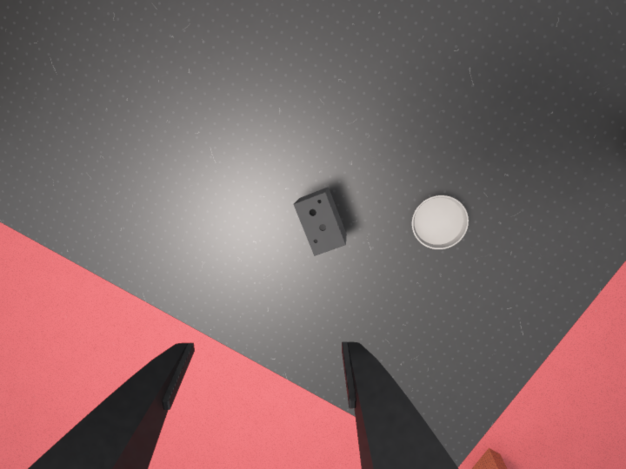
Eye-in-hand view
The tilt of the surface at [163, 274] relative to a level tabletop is 0 deg.
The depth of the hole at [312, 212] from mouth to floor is 13 mm.
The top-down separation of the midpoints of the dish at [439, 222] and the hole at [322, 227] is 145 mm.
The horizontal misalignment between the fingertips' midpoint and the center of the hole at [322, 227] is 22 mm.
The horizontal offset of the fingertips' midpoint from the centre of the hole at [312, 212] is 16 mm.
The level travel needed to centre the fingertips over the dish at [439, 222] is 144 mm.
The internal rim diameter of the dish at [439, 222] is 66 mm.
